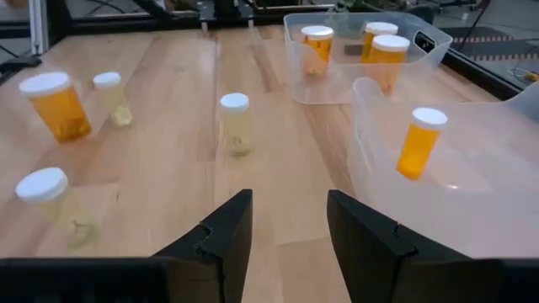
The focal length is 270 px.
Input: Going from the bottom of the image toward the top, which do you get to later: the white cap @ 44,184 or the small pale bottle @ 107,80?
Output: the small pale bottle
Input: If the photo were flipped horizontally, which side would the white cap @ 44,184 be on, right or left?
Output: right
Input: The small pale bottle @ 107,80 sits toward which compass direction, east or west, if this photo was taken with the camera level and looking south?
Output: east
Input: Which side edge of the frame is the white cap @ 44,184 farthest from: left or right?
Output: right
